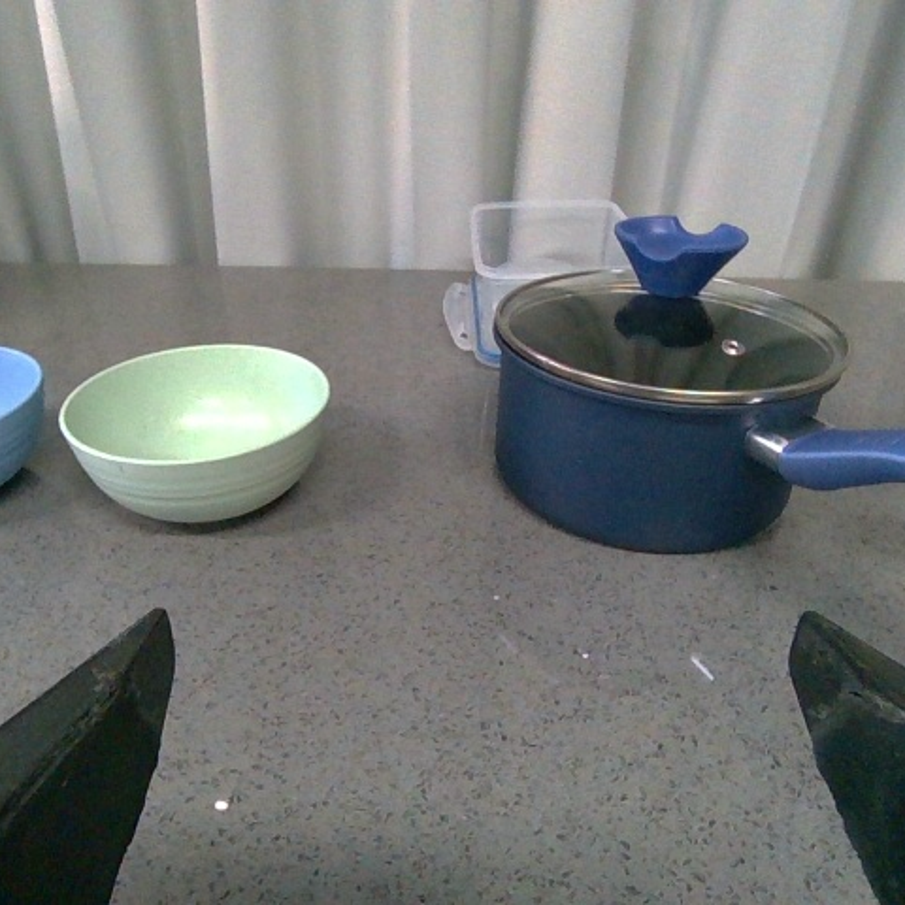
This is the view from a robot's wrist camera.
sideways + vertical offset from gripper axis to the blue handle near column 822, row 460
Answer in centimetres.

Go 15.5 centimetres to the right and 7.7 centimetres down.

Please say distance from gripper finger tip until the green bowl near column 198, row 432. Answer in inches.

That's about 14.4 inches.

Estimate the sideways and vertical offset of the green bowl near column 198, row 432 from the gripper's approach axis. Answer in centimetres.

The alignment correction needed for the green bowl near column 198, row 432 in the gripper's frame is 13.0 centimetres to the left and 13.6 centimetres down.

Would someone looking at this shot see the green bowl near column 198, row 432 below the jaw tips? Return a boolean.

False.

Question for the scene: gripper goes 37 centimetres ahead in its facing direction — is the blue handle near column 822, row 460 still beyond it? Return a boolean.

false

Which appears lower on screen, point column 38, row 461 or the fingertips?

The fingertips are lower in the picture.

